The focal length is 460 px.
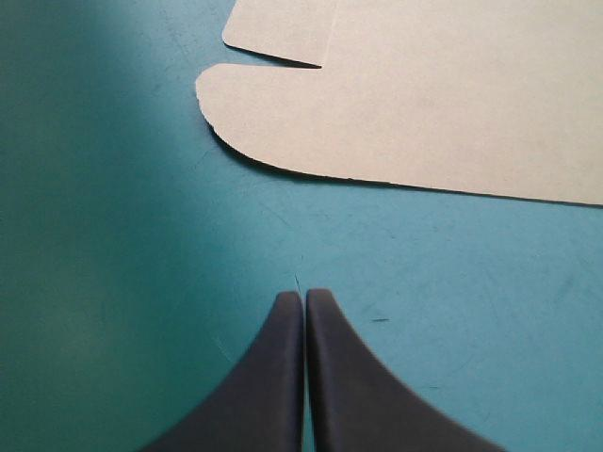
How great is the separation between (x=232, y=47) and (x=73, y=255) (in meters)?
0.208

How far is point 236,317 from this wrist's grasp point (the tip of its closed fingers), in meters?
0.149

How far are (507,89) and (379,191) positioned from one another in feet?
0.405

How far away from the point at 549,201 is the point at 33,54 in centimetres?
42.5

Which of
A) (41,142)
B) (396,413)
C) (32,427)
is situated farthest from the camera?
(41,142)

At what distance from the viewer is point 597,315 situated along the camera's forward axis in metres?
0.240

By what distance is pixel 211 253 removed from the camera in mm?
285

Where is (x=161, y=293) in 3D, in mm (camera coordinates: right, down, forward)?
(-80, 53, 274)

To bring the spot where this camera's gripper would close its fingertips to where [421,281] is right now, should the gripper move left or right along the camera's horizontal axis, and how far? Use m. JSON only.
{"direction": "right", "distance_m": 0.067}

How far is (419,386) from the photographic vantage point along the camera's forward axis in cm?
23.1

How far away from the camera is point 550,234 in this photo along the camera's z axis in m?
0.267

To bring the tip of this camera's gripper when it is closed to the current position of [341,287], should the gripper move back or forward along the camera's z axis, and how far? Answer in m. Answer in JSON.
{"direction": "forward", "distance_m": 0.143}

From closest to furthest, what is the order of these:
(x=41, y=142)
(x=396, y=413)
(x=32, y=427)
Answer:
(x=396, y=413) → (x=32, y=427) → (x=41, y=142)

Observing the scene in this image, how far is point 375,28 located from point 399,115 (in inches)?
3.80

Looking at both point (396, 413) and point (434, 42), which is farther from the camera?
point (434, 42)

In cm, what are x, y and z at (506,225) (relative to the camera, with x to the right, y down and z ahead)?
(12.1, 1.3, 27.3)

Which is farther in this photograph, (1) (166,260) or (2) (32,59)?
(2) (32,59)

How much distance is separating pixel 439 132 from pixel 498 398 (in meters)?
0.168

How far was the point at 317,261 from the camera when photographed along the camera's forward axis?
0.274 m

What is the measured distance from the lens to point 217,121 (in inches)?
13.60

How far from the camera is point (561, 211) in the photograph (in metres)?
0.274

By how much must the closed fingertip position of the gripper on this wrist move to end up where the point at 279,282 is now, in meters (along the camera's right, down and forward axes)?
(-0.012, 0.015, 0.149)

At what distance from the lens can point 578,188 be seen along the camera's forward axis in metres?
0.280

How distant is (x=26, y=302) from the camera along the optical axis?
281 millimetres

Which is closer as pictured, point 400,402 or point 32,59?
point 400,402

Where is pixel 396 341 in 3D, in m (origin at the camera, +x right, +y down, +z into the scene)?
(0.051, 0.072, 0.244)

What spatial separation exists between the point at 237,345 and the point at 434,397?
10.3 centimetres
